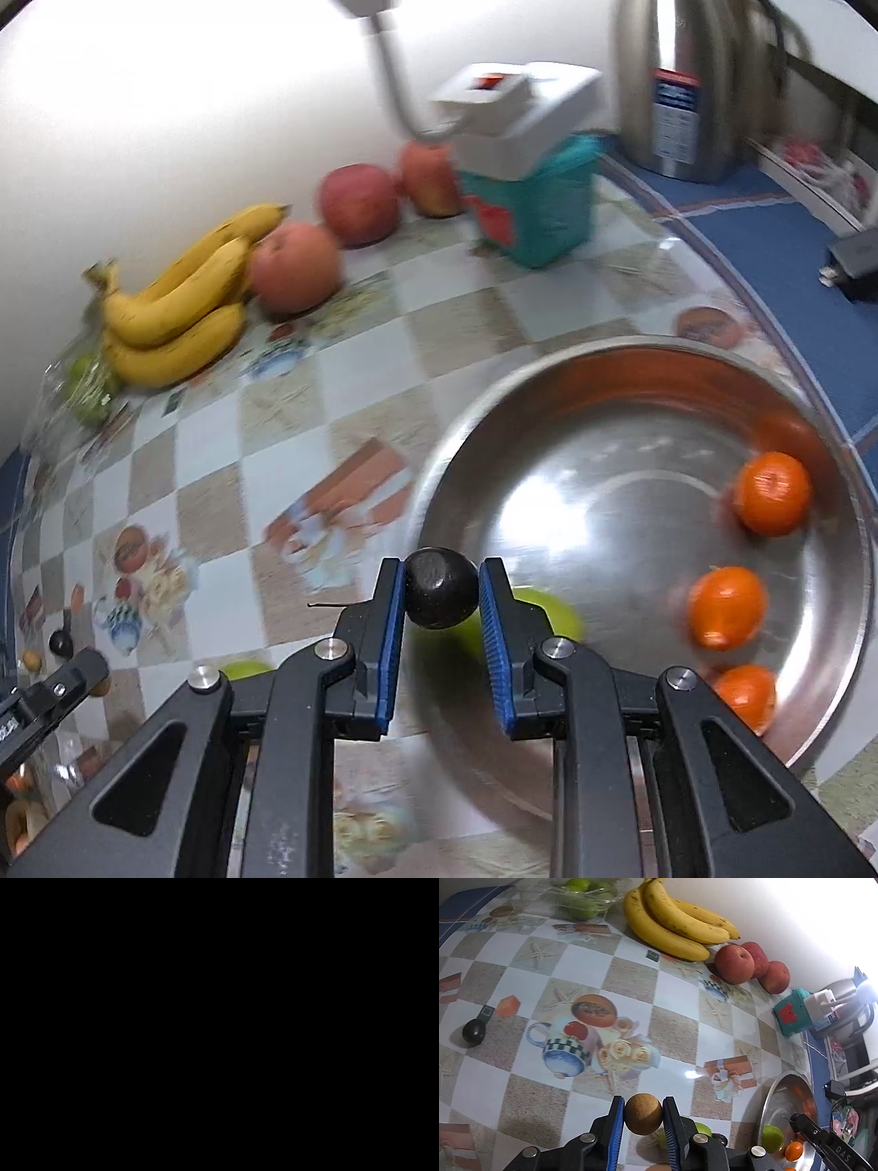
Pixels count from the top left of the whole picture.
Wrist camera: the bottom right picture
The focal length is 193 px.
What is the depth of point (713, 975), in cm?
30.1
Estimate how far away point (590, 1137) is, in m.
0.076
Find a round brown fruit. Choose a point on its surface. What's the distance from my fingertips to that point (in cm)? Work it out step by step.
Where the fingertips would meet: pixel (641, 1101), depth ≈ 13.1 cm
Round brown fruit: pixel (643, 1114), depth ≈ 10.8 cm
Ahead = object depth − fingertip depth = 10.8 − 13.1 = -2.3 cm
Right of the fingertips ≈ 0.1 cm
Down from the fingertips ≈ 0.2 cm
Straight-line distance = √(ahead² + right² + down²) = √((-2.3)² + 0.1² + 0.2²) = 2.3 cm
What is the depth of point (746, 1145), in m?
0.217
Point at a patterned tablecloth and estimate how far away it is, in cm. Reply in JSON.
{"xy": [588, 980], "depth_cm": 21.8}
